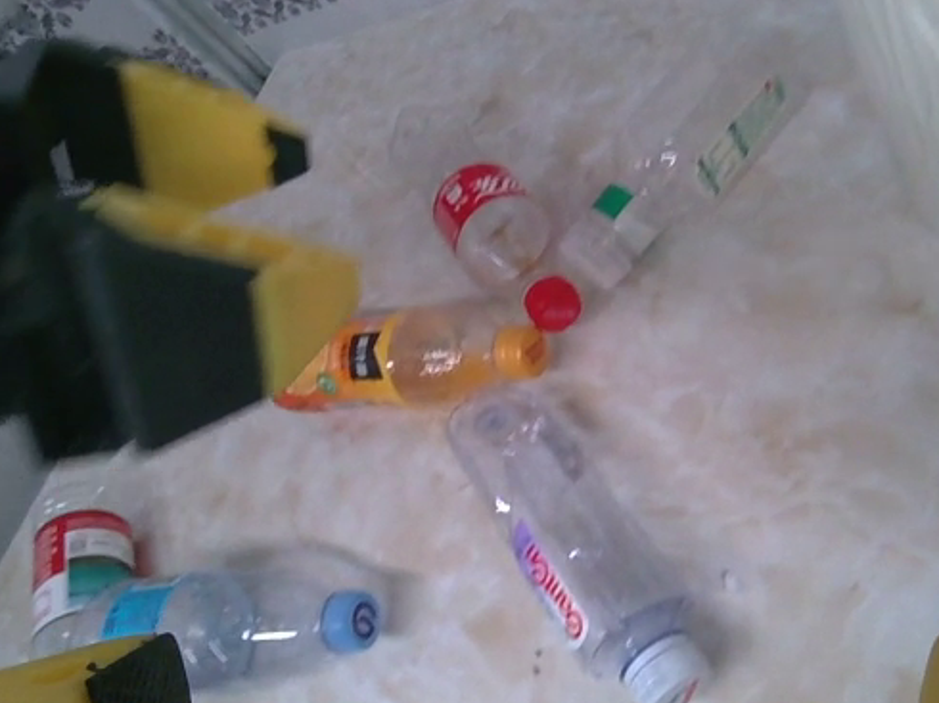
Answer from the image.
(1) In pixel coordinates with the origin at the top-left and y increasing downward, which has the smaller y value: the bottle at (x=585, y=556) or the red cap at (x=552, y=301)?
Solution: the red cap
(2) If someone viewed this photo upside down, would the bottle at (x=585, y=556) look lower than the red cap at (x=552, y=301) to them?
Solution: no
